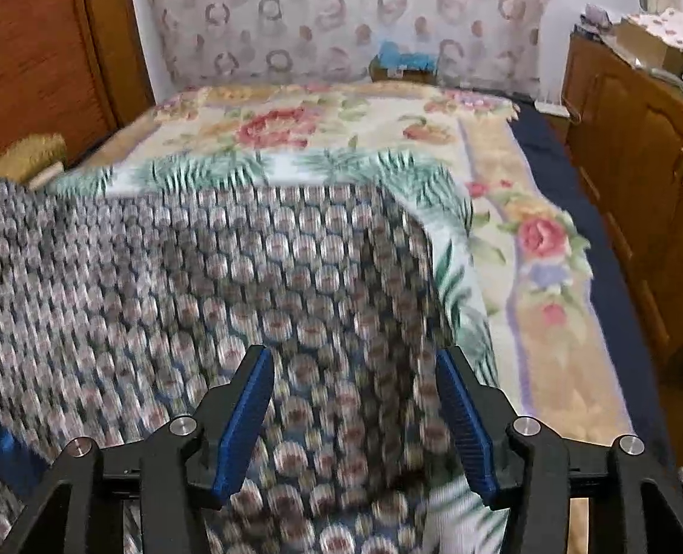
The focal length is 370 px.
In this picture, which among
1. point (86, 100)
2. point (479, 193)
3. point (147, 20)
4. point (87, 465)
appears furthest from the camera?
point (147, 20)

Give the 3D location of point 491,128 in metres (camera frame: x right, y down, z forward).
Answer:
(0.451, -0.445, 1.014)

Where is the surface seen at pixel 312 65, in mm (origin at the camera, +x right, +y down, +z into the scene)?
(-165, -1135, 1811)

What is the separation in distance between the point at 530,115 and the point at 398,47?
928mm

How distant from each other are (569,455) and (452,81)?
2.05 meters

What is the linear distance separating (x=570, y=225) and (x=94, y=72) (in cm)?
153.9

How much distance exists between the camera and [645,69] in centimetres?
91.9

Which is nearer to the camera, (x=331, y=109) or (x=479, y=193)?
(x=479, y=193)

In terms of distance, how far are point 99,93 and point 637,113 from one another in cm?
198.9

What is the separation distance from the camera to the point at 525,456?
6.8cm

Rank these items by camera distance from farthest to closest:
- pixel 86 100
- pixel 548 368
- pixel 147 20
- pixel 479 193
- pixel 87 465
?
pixel 147 20 → pixel 86 100 → pixel 479 193 → pixel 548 368 → pixel 87 465

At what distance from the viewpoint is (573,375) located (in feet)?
1.63

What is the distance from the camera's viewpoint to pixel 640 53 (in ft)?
3.04

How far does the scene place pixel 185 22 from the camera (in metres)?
1.67

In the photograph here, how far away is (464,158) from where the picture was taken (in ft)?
2.96

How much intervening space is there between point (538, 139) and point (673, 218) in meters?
0.54

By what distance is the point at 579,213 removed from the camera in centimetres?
75.0

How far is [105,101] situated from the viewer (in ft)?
3.53

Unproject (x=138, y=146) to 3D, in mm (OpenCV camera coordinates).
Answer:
(-649, -405, 1029)

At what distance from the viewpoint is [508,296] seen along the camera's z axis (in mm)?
611

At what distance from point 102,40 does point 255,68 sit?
102.1cm

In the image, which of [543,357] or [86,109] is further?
[86,109]

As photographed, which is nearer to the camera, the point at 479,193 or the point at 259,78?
the point at 479,193
